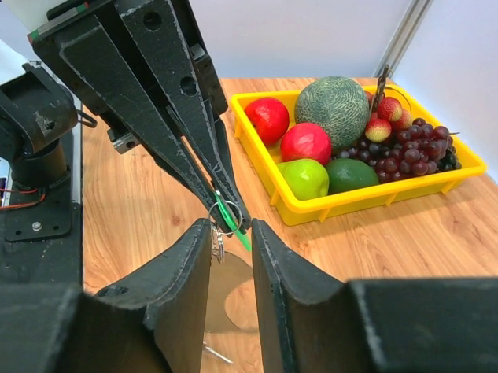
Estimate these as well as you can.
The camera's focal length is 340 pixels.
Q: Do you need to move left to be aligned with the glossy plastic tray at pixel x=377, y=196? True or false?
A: false
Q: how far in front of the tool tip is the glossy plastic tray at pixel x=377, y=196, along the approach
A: approx. 8.1 inches
